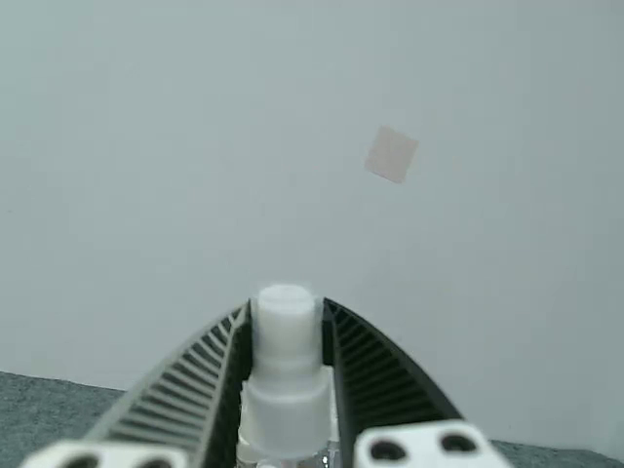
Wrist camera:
Can you tell how far the spot at column 430, row 406 is from the camera? Reply in plain English.
Answer: 3 inches.
The spot at column 50, row 258 or the spot at column 170, row 372: which one is farther away from the camera? Reply in plain English.
Answer: That's the spot at column 50, row 258.
Using depth, how far is the spot at column 138, row 158 from the spot at column 425, row 154? Reply in plain English.
Answer: My estimate is 15 inches.
I'd like the distance from the camera to the spot at column 278, row 419. Reply in plain English.
Answer: About 5 inches from the camera.
